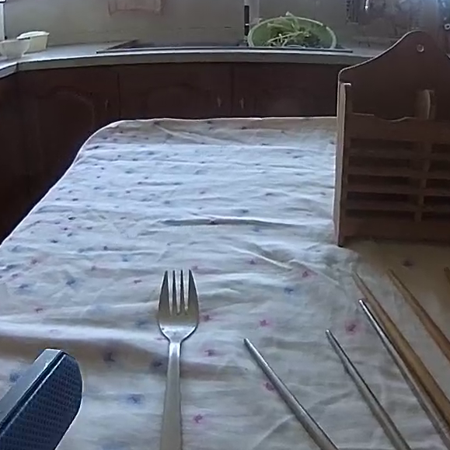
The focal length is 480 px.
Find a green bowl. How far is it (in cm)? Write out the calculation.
Location: (292, 33)
Endpoints: (250, 30), (333, 32)
Span in pixels = √((333 - 250)² + (32 - 30)²) = 83 px
True span ≈ 29.0 cm
Depth = focal length × true span / span in pixels = 480 × 29.0 / 83 = 167.7 cm
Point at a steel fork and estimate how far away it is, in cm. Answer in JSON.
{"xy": [172, 387], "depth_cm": 25.1}
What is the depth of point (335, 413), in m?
0.241
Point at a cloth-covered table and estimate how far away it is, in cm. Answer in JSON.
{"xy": [144, 216], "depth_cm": 44.8}
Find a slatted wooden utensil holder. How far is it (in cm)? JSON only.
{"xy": [420, 177], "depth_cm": 38.7}
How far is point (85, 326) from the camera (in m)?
0.296
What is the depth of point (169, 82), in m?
1.375
